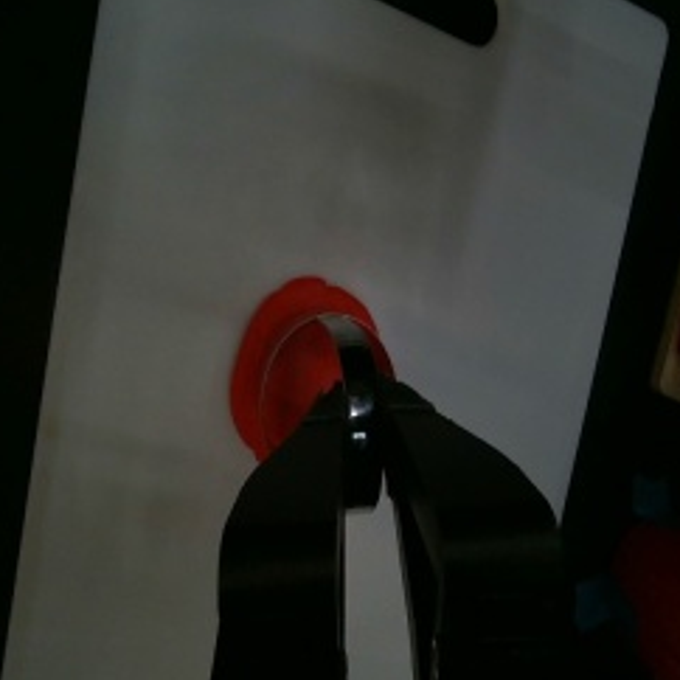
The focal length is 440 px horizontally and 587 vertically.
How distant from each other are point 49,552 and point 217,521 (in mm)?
82

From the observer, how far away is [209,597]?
23.0 centimetres

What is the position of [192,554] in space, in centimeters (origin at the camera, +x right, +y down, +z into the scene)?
(-7.7, 8.4, 22.7)

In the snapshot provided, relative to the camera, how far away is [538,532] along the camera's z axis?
7.1cm

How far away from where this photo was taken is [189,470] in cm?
22.4

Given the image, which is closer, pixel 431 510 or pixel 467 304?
pixel 431 510

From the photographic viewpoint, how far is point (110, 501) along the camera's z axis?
21.9 centimetres

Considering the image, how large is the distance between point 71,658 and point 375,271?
0.216 metres

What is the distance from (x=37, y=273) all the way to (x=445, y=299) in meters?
0.206

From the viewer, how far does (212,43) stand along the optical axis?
21.3 centimetres

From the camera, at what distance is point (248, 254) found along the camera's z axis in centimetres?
22.3

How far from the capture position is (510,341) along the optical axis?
25.3 centimetres

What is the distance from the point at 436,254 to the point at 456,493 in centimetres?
17.5

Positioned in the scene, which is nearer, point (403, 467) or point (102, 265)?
point (403, 467)

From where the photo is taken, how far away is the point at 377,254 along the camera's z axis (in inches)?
9.27

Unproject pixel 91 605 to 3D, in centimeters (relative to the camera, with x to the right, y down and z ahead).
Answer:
(-12.7, 10.1, 22.0)

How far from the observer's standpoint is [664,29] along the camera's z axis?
25.6cm

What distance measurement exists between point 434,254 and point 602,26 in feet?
0.456

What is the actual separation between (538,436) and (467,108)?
0.148 meters

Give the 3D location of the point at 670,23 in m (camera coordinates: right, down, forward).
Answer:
(0.194, -0.139, 0.259)
